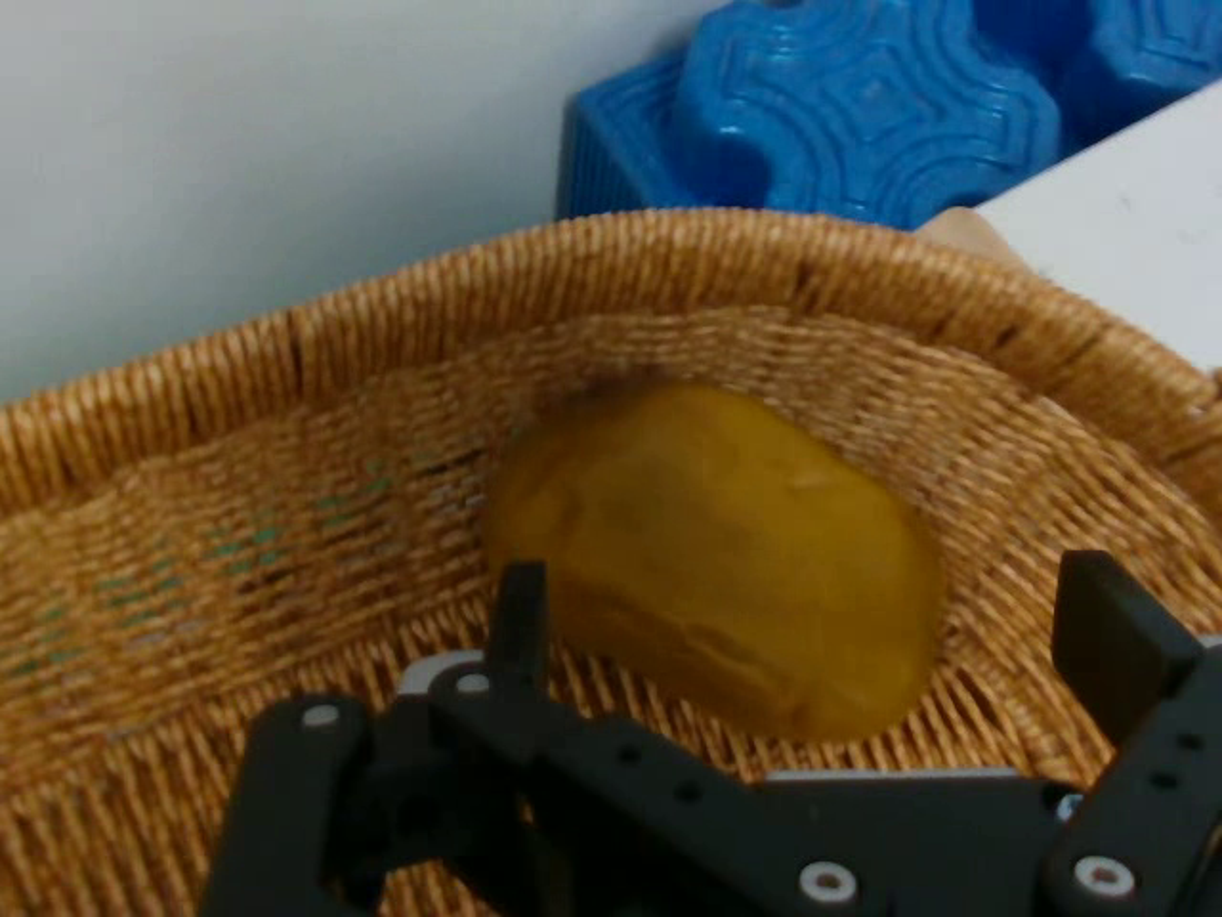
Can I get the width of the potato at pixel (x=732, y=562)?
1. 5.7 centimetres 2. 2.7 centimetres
1
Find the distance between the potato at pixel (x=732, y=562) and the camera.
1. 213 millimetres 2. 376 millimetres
1
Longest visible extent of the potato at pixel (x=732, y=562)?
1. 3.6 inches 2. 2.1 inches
1
